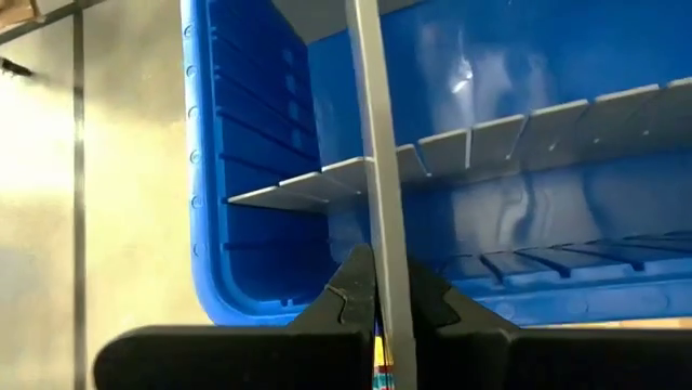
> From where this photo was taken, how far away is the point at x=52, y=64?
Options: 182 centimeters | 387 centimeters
182 centimeters
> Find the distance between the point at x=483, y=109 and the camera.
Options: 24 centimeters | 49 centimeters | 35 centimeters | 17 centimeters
35 centimeters
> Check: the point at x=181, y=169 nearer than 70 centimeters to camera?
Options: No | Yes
No
